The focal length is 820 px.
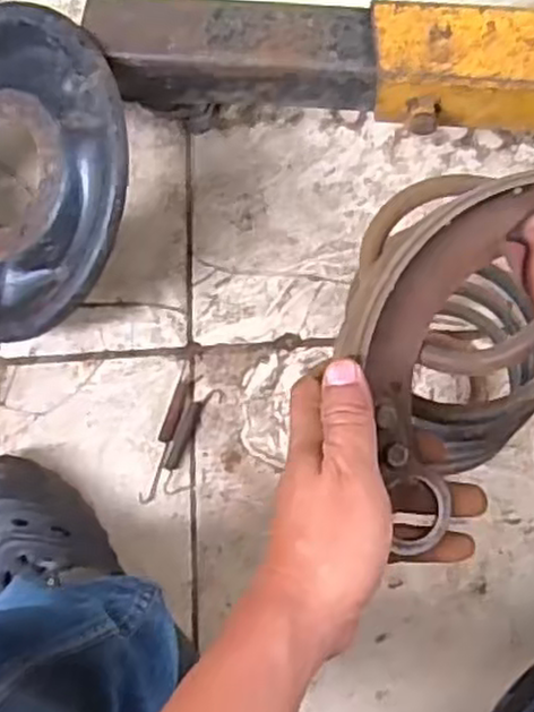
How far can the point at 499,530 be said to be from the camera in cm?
68.6

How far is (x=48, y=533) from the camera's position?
0.662 metres

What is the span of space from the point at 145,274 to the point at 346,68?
0.898ft

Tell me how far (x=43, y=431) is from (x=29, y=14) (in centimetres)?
35.0

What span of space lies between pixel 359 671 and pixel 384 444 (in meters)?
0.354

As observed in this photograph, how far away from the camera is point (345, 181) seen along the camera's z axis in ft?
2.461

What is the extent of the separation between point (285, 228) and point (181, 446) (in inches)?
8.50

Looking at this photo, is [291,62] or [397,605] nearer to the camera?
[291,62]

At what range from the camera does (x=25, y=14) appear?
0.638 metres

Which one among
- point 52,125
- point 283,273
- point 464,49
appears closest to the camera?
point 464,49

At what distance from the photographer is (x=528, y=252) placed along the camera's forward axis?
39.4 centimetres

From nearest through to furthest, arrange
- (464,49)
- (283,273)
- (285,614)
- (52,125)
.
(285,614)
(464,49)
(52,125)
(283,273)

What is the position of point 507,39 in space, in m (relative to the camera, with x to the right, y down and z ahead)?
(0.182, -0.239, 0.586)

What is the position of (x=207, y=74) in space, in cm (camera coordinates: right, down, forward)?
(-4.6, -22.0, 62.1)

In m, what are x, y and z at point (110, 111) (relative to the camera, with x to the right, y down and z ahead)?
(-0.117, -0.183, 0.603)

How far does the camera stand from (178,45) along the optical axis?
0.613 m

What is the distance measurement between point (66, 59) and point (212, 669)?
1.601 feet

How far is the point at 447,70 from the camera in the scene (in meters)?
0.588

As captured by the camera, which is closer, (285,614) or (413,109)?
(285,614)

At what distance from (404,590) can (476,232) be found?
373 millimetres

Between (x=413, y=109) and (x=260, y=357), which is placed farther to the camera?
(x=260, y=357)

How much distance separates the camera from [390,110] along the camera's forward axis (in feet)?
2.058

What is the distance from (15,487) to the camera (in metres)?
0.677
